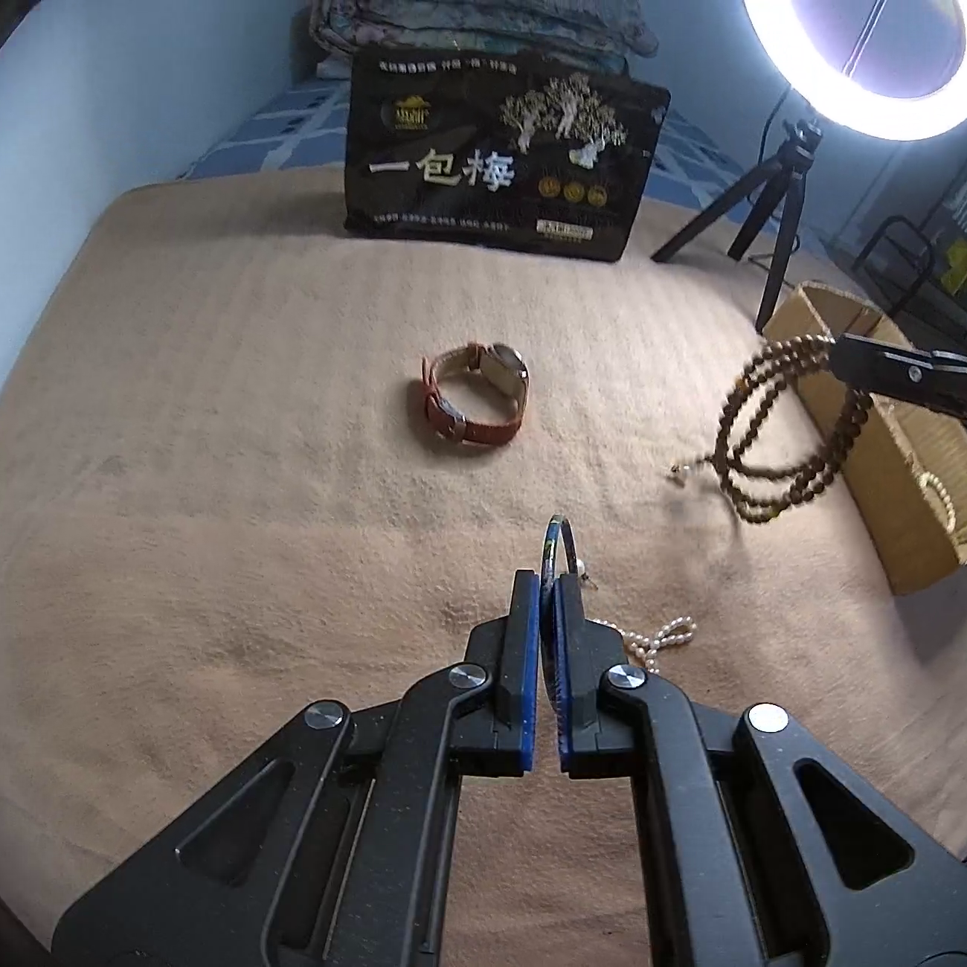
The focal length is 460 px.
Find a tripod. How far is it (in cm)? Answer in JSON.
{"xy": [782, 175], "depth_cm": 30.3}
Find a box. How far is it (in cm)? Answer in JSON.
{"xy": [914, 438], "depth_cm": 35.1}
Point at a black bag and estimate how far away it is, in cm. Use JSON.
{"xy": [522, 152], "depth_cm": 28.7}
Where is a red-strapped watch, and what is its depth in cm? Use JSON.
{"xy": [497, 364], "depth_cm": 24.9}
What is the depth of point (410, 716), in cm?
6.7
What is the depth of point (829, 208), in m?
1.555
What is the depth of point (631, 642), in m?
0.200
